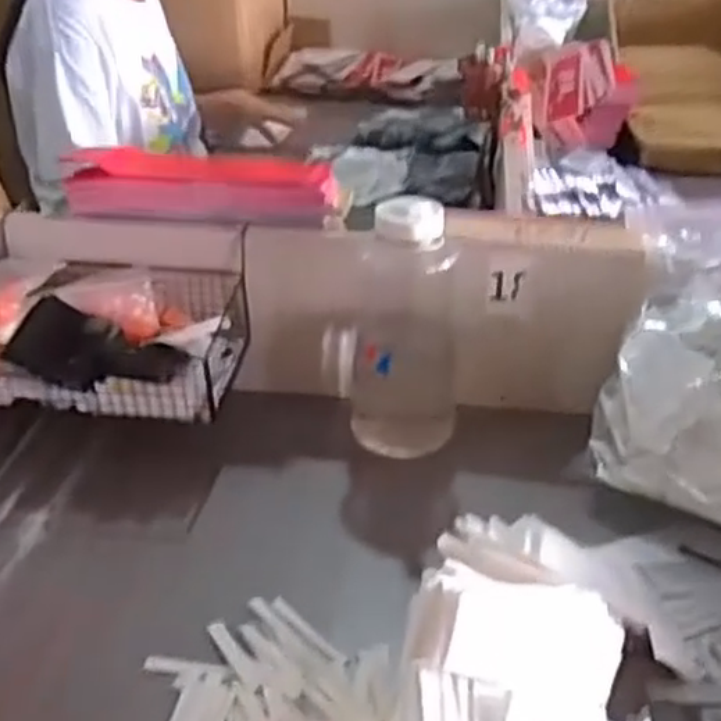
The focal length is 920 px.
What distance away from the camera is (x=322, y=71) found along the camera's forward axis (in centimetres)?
207.5

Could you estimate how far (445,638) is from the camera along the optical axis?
0.571 m

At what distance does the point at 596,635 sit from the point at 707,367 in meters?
0.337

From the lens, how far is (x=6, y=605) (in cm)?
79.5

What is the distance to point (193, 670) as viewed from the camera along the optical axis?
724 mm

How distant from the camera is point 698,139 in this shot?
69.00 inches

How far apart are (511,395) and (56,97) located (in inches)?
35.28

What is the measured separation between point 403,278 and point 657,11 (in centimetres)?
144.4

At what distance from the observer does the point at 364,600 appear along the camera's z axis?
810 millimetres

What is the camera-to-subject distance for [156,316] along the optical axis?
94.0 cm

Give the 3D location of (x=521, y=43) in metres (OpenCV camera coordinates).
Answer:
(0.340, -0.666, 1.889)

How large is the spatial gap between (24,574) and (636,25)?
5.810 feet

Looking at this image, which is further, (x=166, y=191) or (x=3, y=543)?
(x=166, y=191)

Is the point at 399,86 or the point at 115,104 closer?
the point at 115,104

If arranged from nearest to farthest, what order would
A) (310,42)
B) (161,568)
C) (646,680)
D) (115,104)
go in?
(646,680)
(161,568)
(115,104)
(310,42)

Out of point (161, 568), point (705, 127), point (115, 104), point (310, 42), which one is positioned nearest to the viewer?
point (161, 568)

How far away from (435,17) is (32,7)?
1141 millimetres

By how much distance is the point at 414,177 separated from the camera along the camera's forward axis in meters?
1.586

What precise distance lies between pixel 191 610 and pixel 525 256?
478 millimetres

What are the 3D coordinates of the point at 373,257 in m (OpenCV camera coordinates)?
(0.013, -0.101, 0.889)

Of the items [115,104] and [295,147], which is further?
[295,147]

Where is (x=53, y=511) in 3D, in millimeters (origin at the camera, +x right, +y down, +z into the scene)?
(-290, 143, 892)

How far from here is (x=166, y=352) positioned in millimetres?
904
